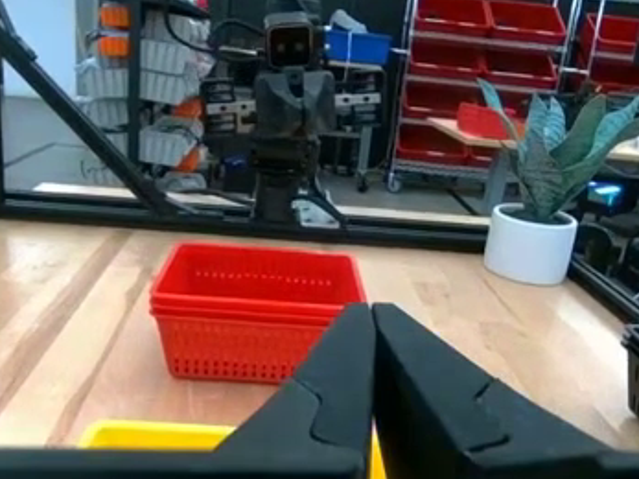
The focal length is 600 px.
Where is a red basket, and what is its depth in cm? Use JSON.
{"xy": [452, 15], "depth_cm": 416.0}
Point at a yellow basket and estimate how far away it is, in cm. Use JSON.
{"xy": [105, 432], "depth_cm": 25.7}
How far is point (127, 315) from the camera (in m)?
0.521
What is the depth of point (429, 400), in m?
0.069
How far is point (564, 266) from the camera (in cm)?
68.7
